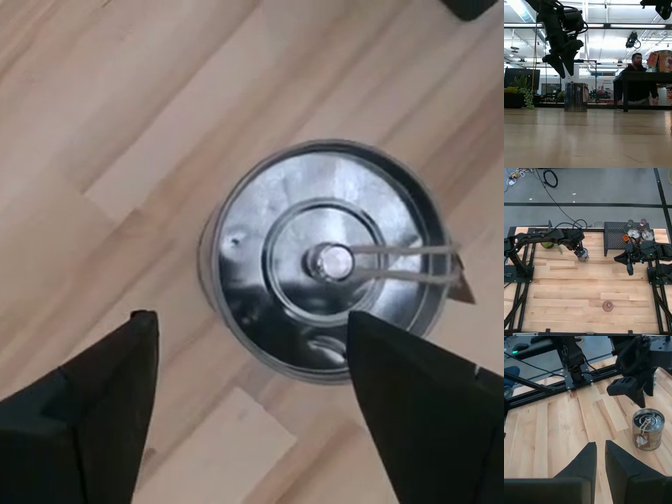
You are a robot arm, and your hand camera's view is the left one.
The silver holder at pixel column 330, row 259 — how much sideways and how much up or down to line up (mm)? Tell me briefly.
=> Move 25mm right and 8mm up to align with the silver holder at pixel column 330, row 259.
